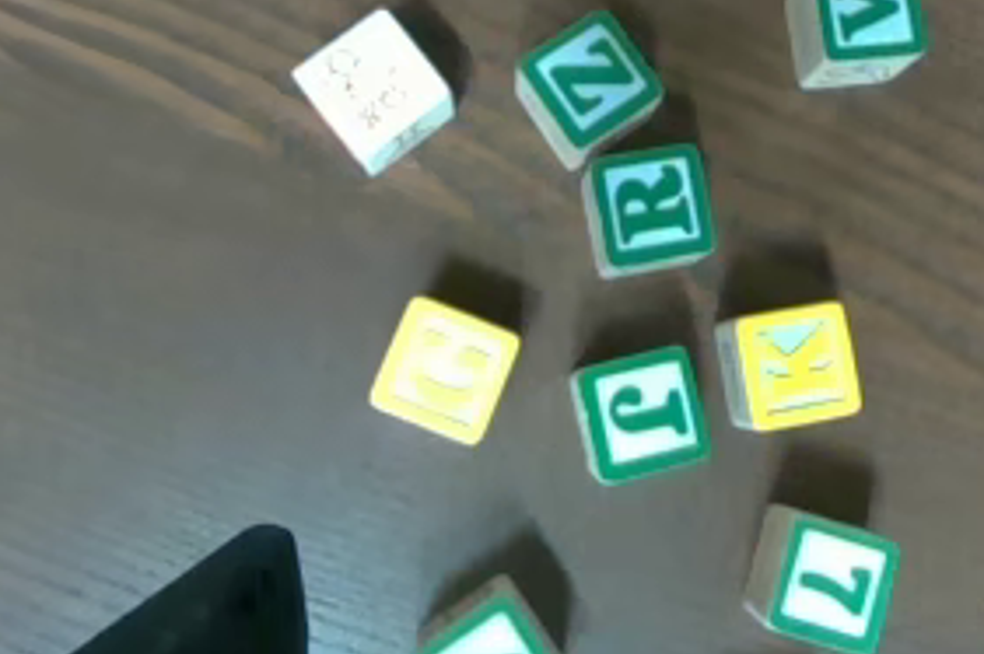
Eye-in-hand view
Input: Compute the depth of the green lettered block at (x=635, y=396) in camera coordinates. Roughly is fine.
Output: about 29 centimeters
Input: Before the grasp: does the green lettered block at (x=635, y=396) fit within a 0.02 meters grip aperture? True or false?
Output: false
